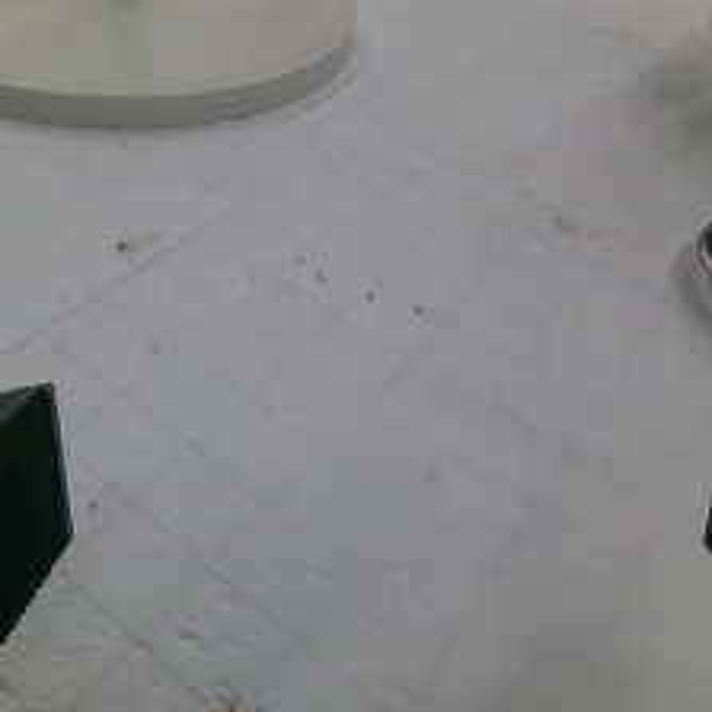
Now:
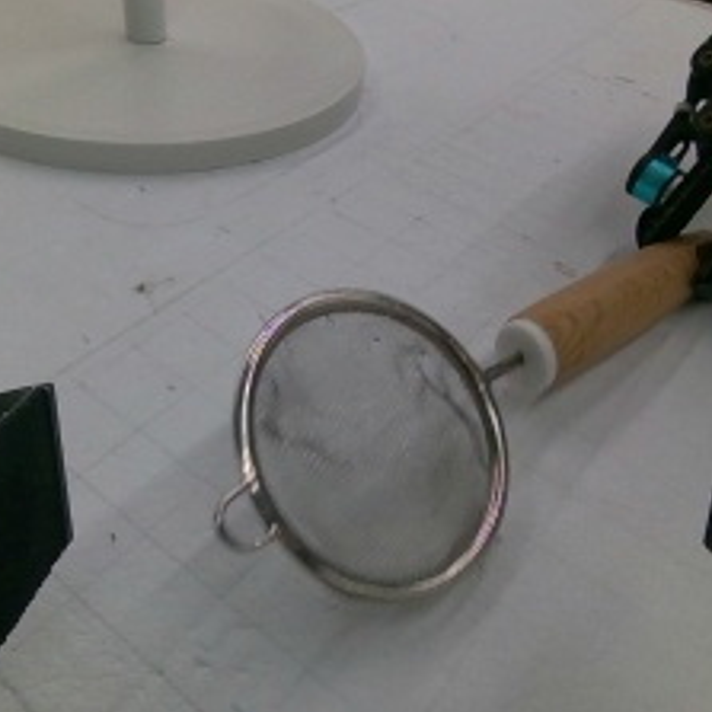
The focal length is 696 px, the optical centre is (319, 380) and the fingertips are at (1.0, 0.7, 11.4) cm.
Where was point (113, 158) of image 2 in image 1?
[91, 111]
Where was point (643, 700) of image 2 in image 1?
[652, 669]
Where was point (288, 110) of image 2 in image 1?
[276, 61]
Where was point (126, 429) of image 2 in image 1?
[107, 392]
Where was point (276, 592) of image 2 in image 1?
[266, 560]
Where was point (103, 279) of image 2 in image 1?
[82, 237]
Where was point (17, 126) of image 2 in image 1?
out of view
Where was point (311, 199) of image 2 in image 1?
[300, 155]
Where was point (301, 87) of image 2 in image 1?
[289, 38]
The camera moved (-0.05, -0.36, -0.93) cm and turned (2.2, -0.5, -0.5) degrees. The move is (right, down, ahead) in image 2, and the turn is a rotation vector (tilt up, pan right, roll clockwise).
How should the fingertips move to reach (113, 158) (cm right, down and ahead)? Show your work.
Match in image 1: (91, 111)
Lens distortion: small
Without the rotation = (91, 111) rotated by (-2.2, 0.5, 0.5) degrees = (103, 140)
Shift in y = 140 − 158 = -18 px
Pixels from centre = 140 − 380 = -240 px
Depth = (focal length × move down − pixels from centre × move ahead) ÷ shift = (696 × (-0.36) − (-240) × (-0.93)) ÷ (-18) = (-250.56 − 223.2) ÷ (-18) = -473.76 ÷ (-18) = 26.3 cm
Right of the camera ≈ -7.9 cm
Down from the camera ≈ -8.5 cm
Offset = (right, down, depth) − fingertips = (-7.9, -8.5, 26.3) − (1.0, 0.7, 11.4) = (-8.9, -9.2, 14.9) cm
Between the fingers? no
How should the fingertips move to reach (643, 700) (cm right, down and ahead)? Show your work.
Match in image 1: (652, 669)
Lens distortion: small
Without the rotation = (652, 669) rotated by (-2.2, 0.5, 0.5) degrees = (663, 705)
Shift in x = 663 − 643 = 20 px
Pixels from centre = 663 − 319 = 344 px
Depth = (focal length × move right − pixels from centre × move ahead) ÷ shift = (696 × (-0.05) − 344 × (-0.93)) ÷ 20 = (-34.8 − (-319.92)) ÷ 20 = 285.12 ÷ 20 = 14.3 cm
Right of the camera = (x − centre x) × depth ÷ focal length = (643 − 319) × 14.3 ÷ 696 = 6.7 cm
Down from the camera = (y − centre y) × depth ÷ focal length = (700 − 380) × 14.3 ÷ 696 = 6.6 cm
Offset = (right, down, depth) − fingertips = (6.7, 6.6, 14.3) − (1.0, 0.7, 11.4) = (5.7, 5.9, 2.9) cm
Between the fingers? no
